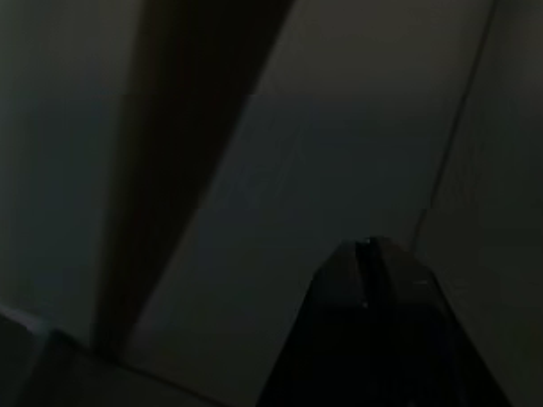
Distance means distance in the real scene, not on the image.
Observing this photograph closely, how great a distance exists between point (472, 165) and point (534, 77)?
146mm

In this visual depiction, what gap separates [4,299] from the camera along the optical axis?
0.74 metres

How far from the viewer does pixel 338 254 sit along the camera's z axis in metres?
0.10

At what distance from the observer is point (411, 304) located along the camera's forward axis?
0.274 ft

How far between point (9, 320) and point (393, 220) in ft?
1.35

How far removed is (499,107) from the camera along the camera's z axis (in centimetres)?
84.3

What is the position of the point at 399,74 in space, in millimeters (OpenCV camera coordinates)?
(154, -156, 852)

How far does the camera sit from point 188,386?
719mm

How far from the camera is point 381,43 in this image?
0.86 meters

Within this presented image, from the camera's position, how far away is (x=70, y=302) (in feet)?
2.44

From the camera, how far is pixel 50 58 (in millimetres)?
841

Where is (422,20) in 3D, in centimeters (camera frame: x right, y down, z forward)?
(18.7, -22.7, 87.6)

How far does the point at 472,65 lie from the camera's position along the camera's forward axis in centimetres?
85.9

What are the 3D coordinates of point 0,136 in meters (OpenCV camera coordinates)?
(-0.295, -0.075, 0.810)
